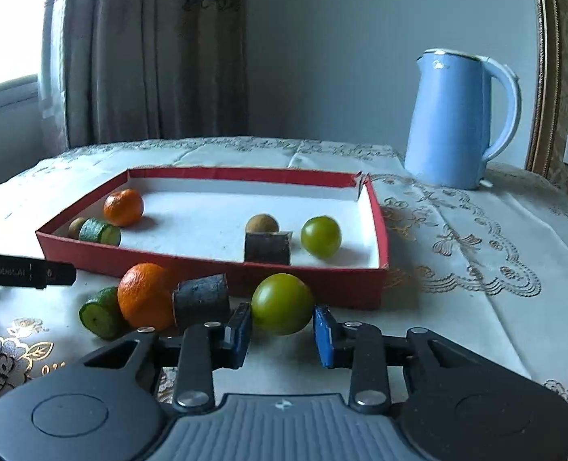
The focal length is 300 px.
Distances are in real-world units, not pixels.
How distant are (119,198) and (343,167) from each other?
350mm

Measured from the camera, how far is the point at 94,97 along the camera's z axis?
73.5cm

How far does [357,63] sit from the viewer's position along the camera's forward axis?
1019 millimetres

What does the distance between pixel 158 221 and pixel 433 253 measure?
27.9 centimetres

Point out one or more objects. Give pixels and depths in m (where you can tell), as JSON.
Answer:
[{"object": "orange", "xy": [144, 300], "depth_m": 0.158}, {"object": "blue kettle", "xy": [453, 122], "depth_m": 0.399}, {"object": "green tomato", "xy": [282, 309], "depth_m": 0.132}, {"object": "red tray", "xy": [317, 288]}]

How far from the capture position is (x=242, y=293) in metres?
0.199

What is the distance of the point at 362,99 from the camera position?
107.3 centimetres

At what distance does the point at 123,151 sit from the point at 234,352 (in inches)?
25.51

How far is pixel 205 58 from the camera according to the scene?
1.116 m

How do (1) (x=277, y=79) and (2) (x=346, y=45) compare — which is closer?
(2) (x=346, y=45)

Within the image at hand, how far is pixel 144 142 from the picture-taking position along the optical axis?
0.679m

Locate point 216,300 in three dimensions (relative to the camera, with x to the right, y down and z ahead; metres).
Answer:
(-0.038, 0.039, 0.164)

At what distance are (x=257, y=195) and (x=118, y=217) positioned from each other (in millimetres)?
162

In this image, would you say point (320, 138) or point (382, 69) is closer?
point (382, 69)

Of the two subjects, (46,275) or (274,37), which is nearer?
(46,275)

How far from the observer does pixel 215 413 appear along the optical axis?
51 millimetres

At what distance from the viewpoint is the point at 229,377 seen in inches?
5.75

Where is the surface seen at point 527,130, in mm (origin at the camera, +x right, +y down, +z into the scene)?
(741, -310, 659)
